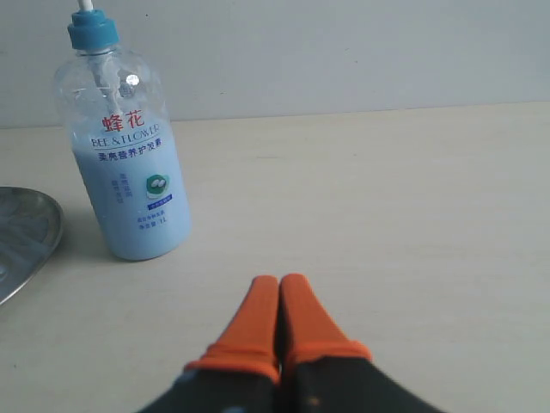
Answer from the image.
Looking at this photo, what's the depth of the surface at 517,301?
roughly 13.4 inches

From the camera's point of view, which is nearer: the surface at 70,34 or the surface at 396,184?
the surface at 70,34

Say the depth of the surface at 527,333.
roughly 12.5 inches

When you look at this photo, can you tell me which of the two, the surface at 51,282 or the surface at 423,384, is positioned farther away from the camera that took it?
the surface at 51,282

